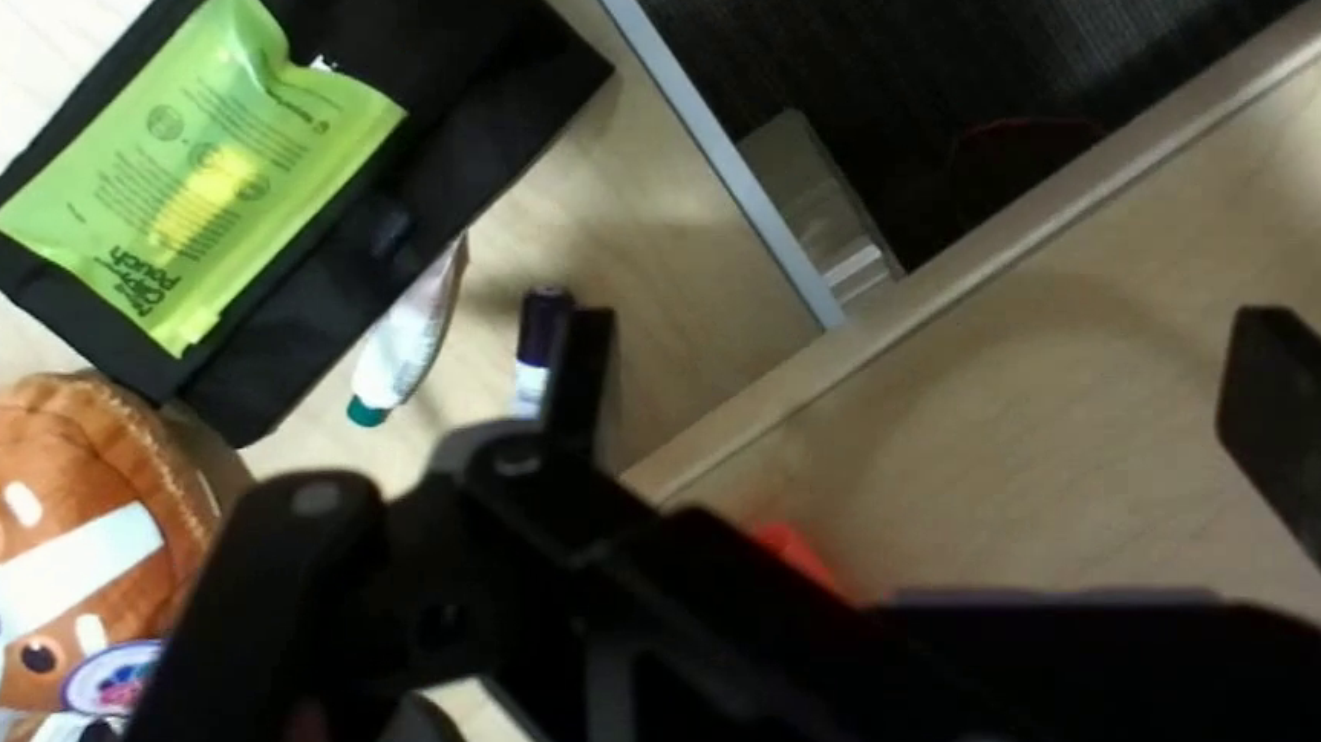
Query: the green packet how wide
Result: 2.3 inches
